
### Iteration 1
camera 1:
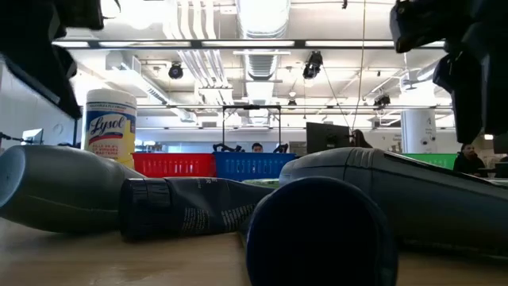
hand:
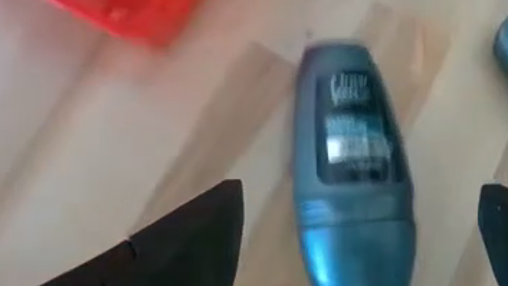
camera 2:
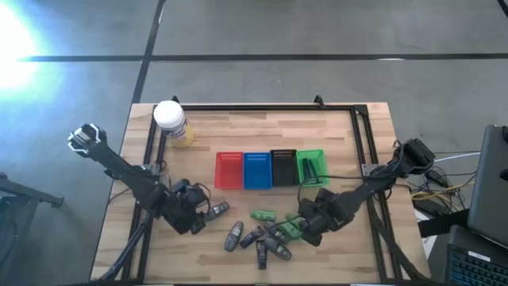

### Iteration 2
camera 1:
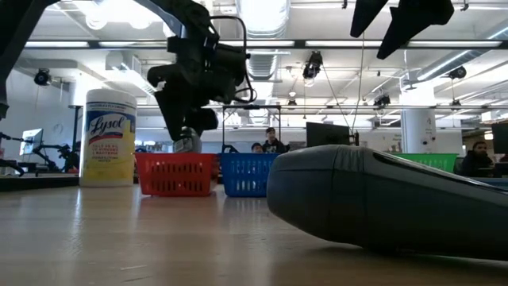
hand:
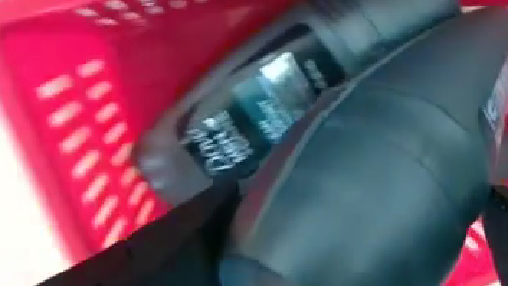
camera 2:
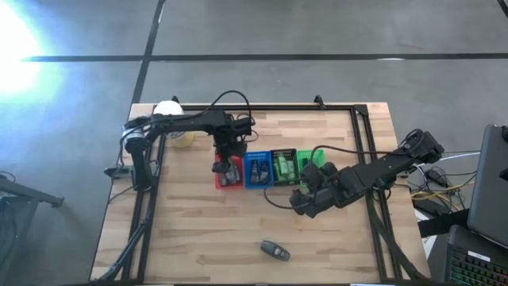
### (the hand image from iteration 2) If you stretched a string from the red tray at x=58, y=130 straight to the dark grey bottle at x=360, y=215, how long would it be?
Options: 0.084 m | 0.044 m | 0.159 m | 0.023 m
0.084 m

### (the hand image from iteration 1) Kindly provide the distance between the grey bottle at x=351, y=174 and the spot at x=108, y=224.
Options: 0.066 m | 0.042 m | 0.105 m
0.105 m

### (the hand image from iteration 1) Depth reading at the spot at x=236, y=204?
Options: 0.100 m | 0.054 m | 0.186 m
0.100 m

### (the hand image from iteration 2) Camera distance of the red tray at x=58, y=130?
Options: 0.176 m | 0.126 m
0.126 m

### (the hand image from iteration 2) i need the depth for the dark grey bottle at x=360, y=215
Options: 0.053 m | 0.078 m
0.078 m

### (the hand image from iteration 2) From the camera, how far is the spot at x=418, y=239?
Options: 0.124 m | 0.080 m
0.080 m

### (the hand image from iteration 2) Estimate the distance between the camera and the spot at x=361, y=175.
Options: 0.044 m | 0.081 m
0.081 m

